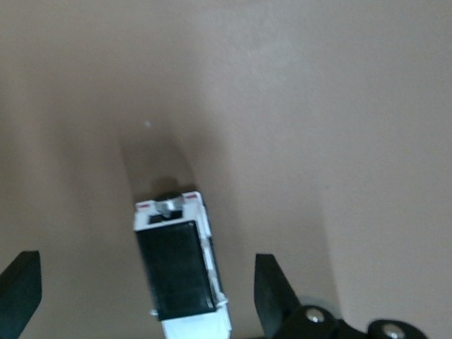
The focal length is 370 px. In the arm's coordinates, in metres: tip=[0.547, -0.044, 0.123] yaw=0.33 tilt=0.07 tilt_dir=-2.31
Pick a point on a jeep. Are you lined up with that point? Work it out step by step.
Jeep: pixel (181, 275)
Where the gripper would land: (167, 195)
Error right in the picture ~ 0.010 m
Error up in the picture ~ -0.050 m
Picture right, in the arm's axes = (cos(yaw), sin(yaw)) = (cos(0.33), sin(0.33)) = (0.946, 0.324)
Picture up, in the arm's axes = (-sin(yaw), cos(yaw)) = (-0.324, 0.946)
Move = error right * picture right + error up * picture up = 0.010 * (0.946, 0.324) + (-0.050) * (-0.324, 0.946) = (0.026, -0.044) m
Target = tip + move = (0.547, -0.044) + (0.026, -0.044) = (0.573, -0.088) m
Length of the move = sqrt(0.026**2 + (-0.044)**2) = 0.051 m
Lined up (within 0.02 m)? 0.051 >= 0.02, so no
